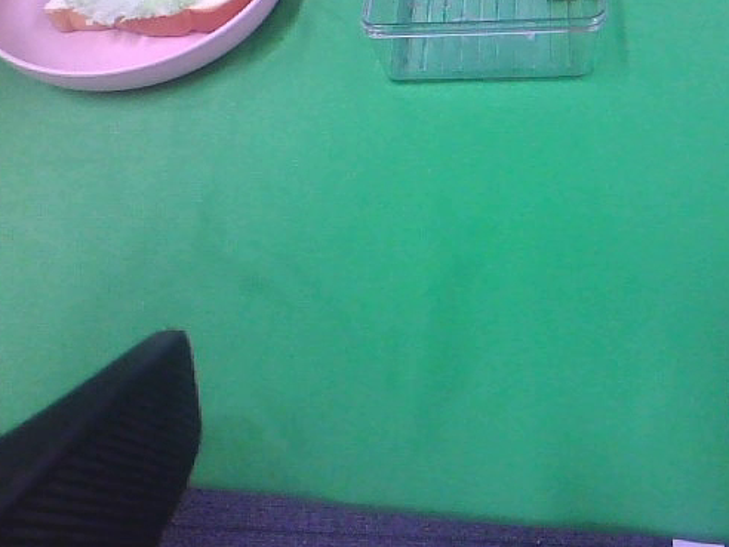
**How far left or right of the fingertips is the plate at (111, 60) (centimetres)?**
Maybe 20.1 cm left.

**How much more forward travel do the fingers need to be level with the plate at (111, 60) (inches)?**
About 14.0 in along the axis.

